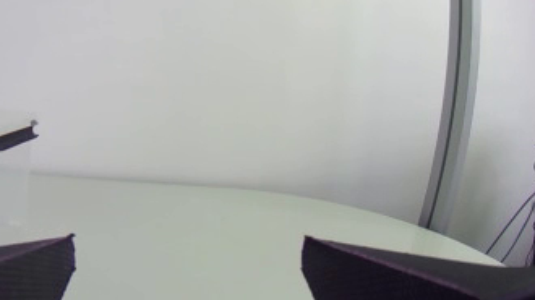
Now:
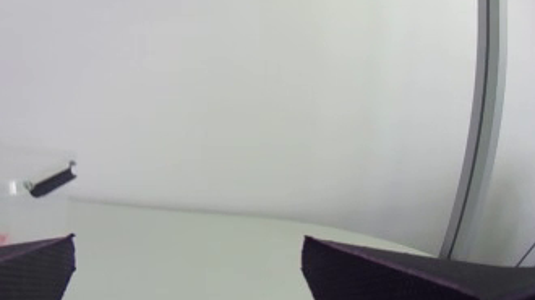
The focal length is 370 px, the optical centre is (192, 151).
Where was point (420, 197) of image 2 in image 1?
[394, 169]
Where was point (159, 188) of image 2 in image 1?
[126, 160]
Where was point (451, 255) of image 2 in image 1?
[429, 228]
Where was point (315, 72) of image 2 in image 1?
[284, 40]
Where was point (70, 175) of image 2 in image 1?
[31, 135]
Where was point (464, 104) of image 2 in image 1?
[437, 77]
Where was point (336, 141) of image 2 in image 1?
[307, 111]
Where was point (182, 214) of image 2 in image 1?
[150, 186]
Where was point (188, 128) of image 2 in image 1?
[155, 98]
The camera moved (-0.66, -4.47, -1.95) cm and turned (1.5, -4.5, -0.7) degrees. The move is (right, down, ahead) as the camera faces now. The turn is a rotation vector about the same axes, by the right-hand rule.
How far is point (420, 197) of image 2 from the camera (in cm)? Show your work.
Same point in image 1: (394, 169)
Lens distortion: too large to triangulate
Depth ≈ 83.1 cm
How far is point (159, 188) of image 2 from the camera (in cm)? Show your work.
Same point in image 1: (126, 160)
Lens distortion: small
Without the rotation = (126, 160) rotated by (-1.5, 4.5, 0.7) degrees = (155, 169)
Parallax in y = 169 − 188 = -19 px
Pixels from centre = 169 − 151 = 18 px
Depth = (focal length × move down − pixels from centre × move ahead) / parallax = (370 × (-4.47) − 18 × (-1.95)) / (-19) = (-1653.9 − (-35.1)) / (-19) = -1618.8 / (-19) = 85.2 cm
